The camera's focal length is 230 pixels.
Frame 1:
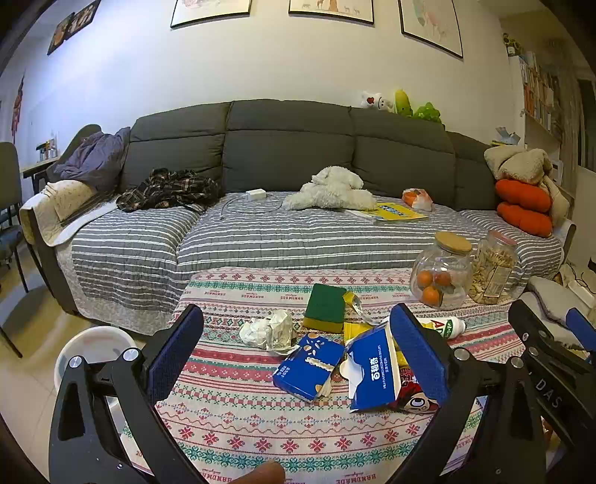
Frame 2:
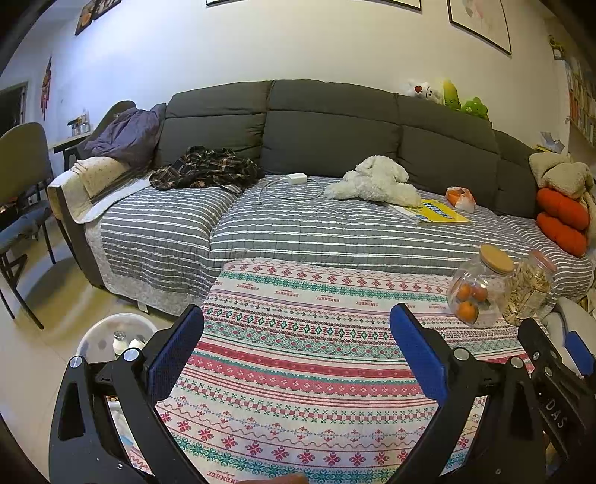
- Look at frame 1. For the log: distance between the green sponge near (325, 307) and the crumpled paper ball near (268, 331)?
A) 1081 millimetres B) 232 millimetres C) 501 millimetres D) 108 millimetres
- D)
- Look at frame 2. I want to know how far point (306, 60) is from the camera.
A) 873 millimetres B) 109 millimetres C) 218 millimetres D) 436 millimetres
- A)
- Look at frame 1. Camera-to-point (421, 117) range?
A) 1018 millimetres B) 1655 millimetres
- A)
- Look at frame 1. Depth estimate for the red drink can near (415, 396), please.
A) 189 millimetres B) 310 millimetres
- A)
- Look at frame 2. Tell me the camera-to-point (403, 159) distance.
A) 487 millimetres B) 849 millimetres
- B)
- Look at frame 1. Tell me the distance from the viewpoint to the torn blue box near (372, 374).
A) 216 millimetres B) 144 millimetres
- A)
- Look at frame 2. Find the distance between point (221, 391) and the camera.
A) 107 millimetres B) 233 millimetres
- B)
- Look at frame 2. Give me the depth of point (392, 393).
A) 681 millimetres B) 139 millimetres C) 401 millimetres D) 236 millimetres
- D)
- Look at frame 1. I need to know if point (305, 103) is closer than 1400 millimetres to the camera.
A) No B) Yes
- B)
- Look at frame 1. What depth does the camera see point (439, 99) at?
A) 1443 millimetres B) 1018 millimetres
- B)
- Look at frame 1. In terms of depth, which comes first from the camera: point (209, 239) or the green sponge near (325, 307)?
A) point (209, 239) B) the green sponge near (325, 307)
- B)
